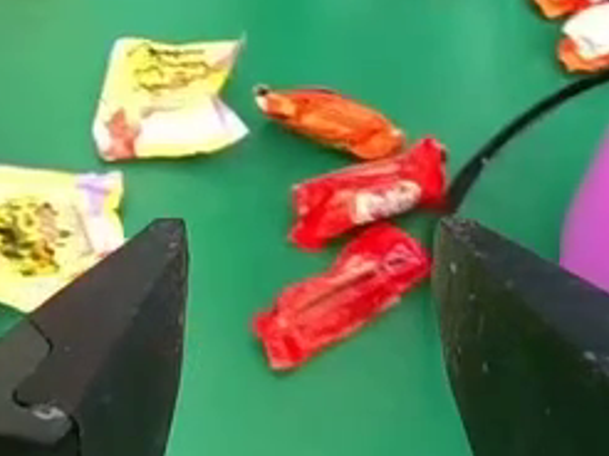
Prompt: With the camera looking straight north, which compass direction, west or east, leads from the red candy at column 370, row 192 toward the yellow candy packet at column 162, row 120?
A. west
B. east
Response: A. west

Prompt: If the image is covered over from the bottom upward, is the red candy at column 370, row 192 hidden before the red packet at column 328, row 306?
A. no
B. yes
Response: A. no

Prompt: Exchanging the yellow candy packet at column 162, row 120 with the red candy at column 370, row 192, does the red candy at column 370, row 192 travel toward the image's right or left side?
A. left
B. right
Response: A. left

